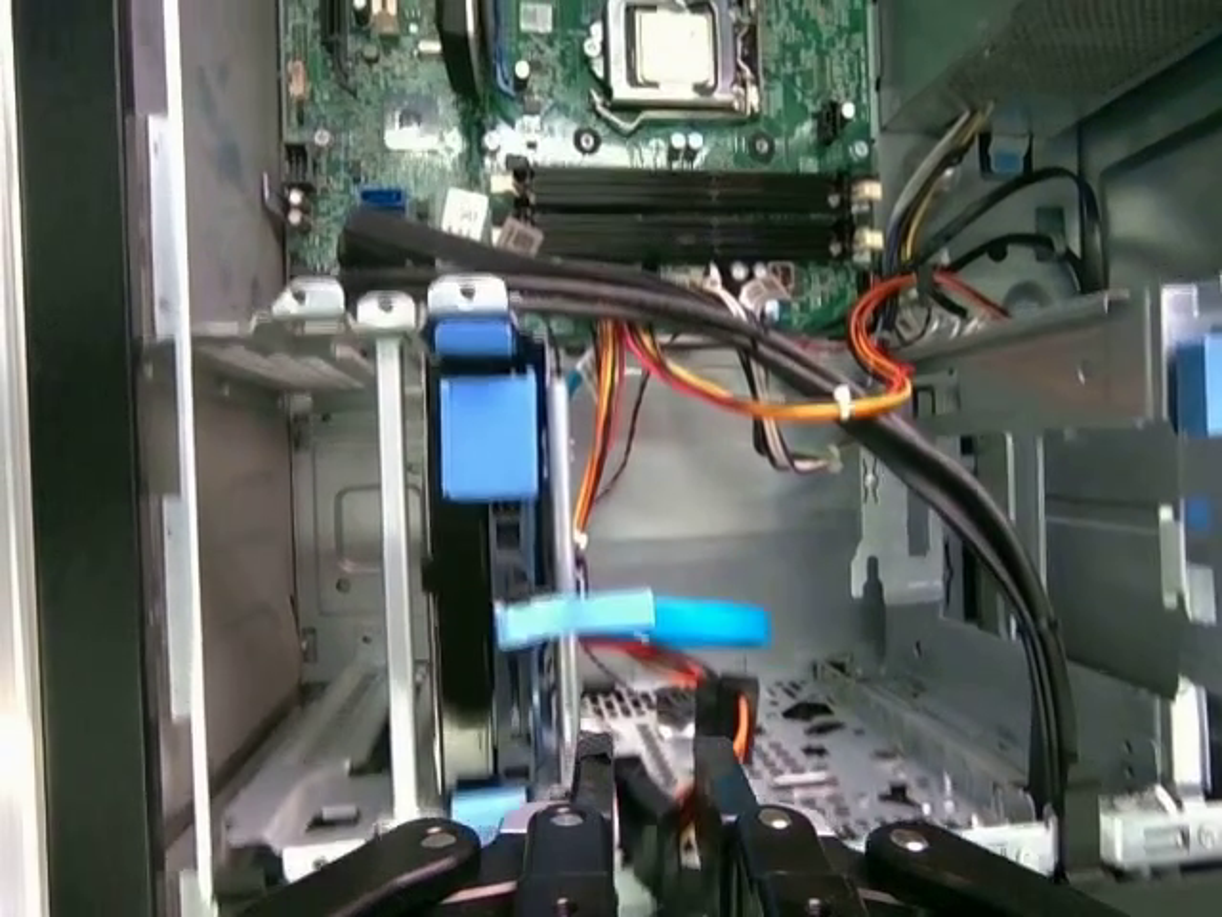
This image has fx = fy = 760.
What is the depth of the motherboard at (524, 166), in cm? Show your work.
True size ≈ 24.5 cm
Edge pixels: (285, 166), (871, 166)
Size in pixels = 871 - 285 = 586 px
Distance from the camera = focal length × true size / size in pixels = 760 × 24.5 / 586 = 31.8 cm
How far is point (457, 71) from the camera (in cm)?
26.9
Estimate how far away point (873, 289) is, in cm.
30.3
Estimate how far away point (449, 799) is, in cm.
16.7
